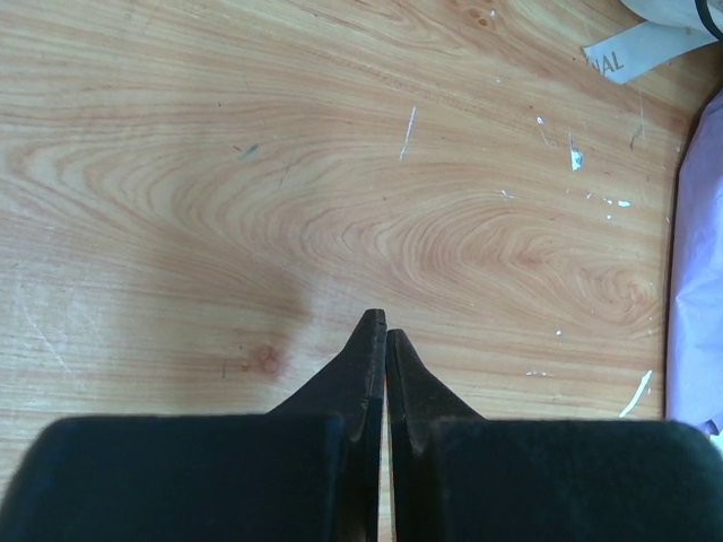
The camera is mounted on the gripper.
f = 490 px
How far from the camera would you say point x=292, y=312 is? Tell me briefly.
7.2 inches from the camera.

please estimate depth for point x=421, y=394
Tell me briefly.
The camera is 3.6 inches from point x=421, y=394.

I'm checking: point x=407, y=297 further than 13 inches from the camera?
No

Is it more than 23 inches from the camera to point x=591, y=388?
No

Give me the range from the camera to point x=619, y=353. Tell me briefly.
Approximately 10.0 inches.

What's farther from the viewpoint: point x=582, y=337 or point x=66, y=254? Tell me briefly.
Point x=582, y=337 is the farther one.

